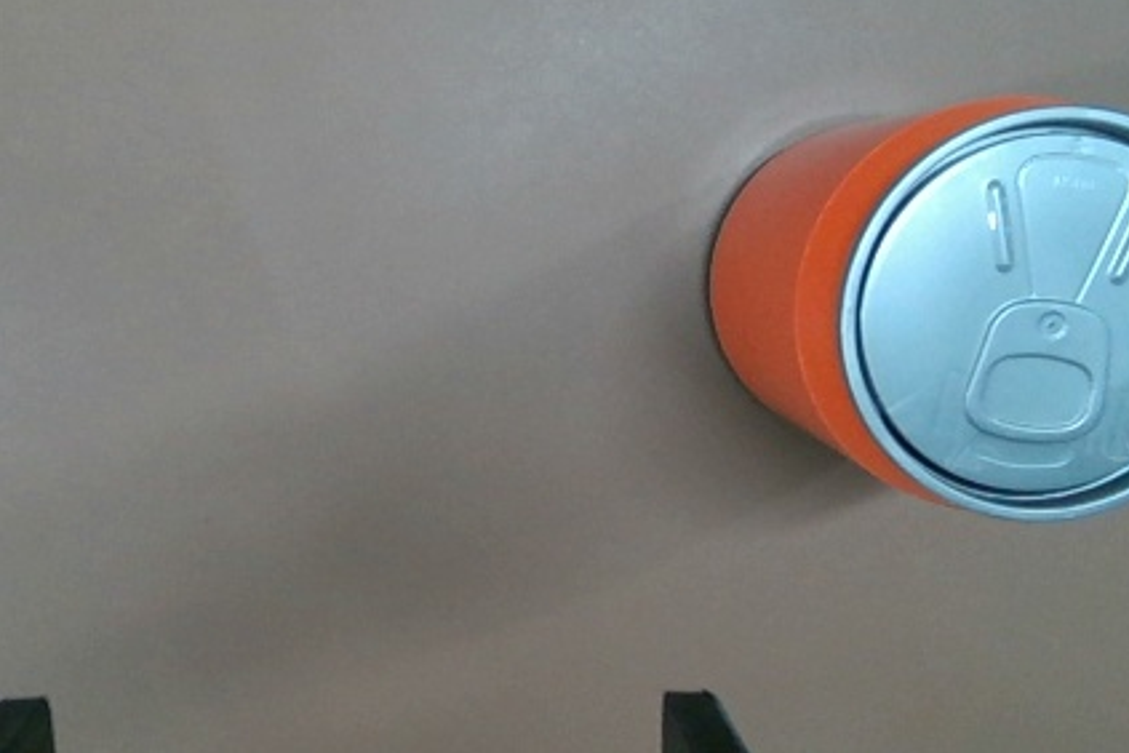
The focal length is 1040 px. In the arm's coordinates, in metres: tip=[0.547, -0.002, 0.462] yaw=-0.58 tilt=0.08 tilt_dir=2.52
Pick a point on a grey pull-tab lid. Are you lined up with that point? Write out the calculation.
Grey pull-tab lid: pixel (1052, 308)
Spot straight below the gripper: (465, 345)
Gap right in the image ≈ 0.240 m
Gap up in the image ≈ 0.039 m
Image right, in the arm's axes = (cos(yaw), sin(yaw)) = (cos(-0.58), sin(-0.58)) = (0.836, -0.548)
Image up, in the arm's axes = (-sin(yaw), cos(yaw)) = (0.548, 0.836)
Move = gap right × image right + gap up × image up = 0.240 × (0.836, -0.548) + 0.039 × (0.548, 0.836) = (0.222, -0.099) m
New position = tip + move = (0.547, -0.002) + (0.222, -0.099) = (0.769, -0.101) m
Distance to move = √(0.222² + (-0.099)²) = 0.243 m
Lined up (within 0.02 m)? 0.243 ≥ 0.02, so no
